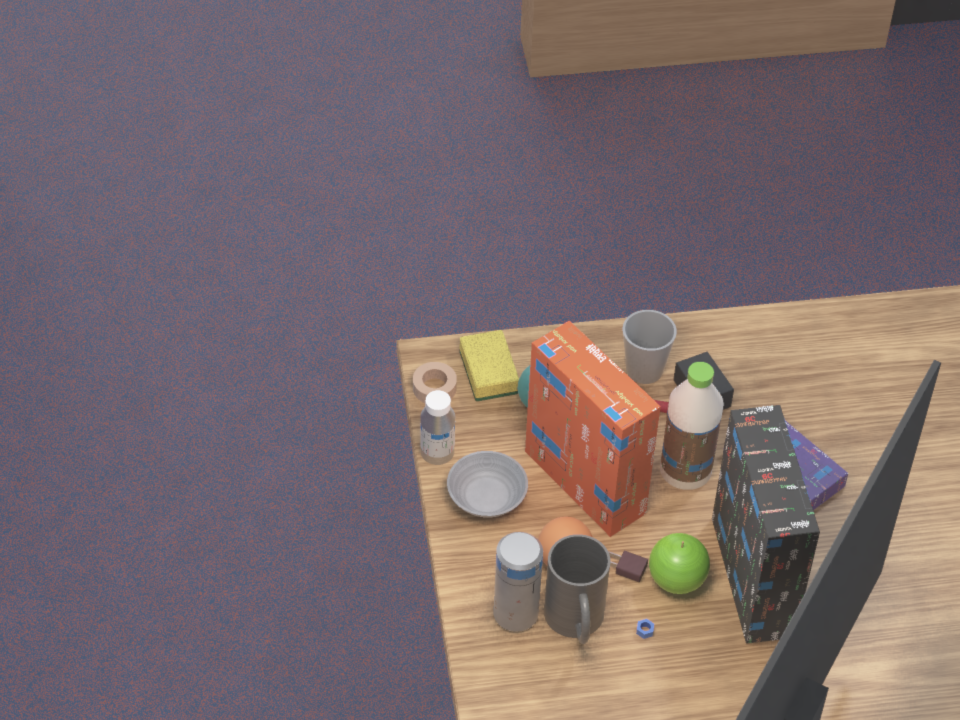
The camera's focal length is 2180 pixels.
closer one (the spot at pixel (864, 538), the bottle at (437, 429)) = spot at pixel (864, 538)
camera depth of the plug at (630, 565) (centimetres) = 260
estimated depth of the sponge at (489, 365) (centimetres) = 277
